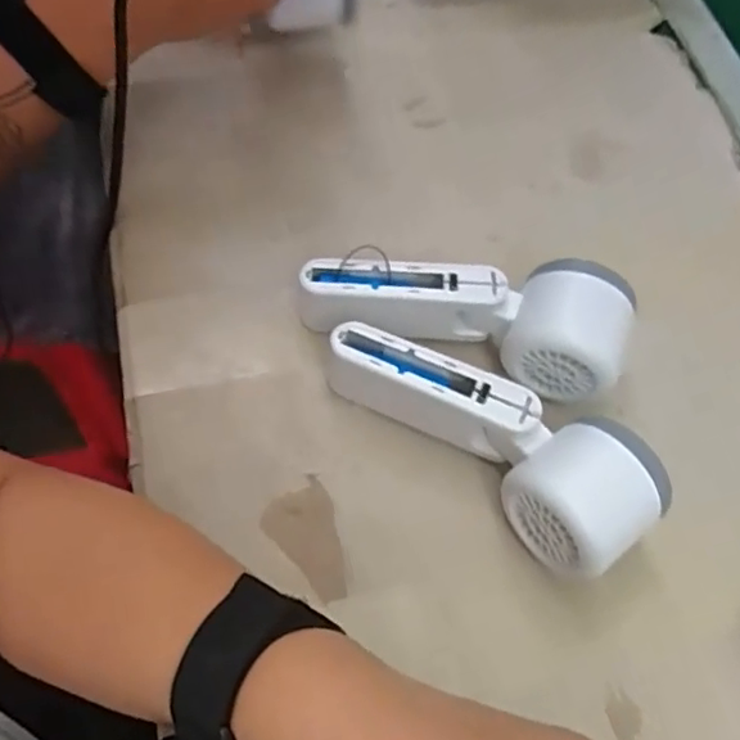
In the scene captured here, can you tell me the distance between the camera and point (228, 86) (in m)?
0.48

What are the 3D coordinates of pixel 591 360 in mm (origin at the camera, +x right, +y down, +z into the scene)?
(106, -5, 353)

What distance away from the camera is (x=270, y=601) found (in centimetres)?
25.1

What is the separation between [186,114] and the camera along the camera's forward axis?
18.32 inches

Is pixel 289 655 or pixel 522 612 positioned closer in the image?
pixel 289 655

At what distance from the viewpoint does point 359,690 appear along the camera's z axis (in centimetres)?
23.9

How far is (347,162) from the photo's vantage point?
45.4 cm

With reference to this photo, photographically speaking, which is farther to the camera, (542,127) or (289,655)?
(542,127)

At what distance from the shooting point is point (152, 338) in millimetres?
389

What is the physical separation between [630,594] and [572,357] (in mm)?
114

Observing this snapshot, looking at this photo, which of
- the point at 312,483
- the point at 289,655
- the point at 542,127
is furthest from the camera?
the point at 542,127

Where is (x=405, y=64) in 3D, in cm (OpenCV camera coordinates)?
(2.4, -20.4, 49.5)

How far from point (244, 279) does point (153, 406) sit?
8.7cm

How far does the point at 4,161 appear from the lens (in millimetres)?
367

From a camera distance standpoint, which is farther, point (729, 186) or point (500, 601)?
point (729, 186)

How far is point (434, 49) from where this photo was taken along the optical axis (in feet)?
1.66

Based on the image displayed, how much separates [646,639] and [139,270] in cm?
31.7

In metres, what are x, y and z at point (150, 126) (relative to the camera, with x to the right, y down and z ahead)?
(-0.136, -0.151, 0.459)

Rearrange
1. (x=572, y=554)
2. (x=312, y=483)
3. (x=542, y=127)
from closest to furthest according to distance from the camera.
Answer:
1. (x=572, y=554)
2. (x=312, y=483)
3. (x=542, y=127)

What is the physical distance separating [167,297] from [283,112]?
6.01 inches

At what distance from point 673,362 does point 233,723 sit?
0.32m

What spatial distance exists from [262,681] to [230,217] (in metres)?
0.27

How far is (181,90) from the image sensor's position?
478mm
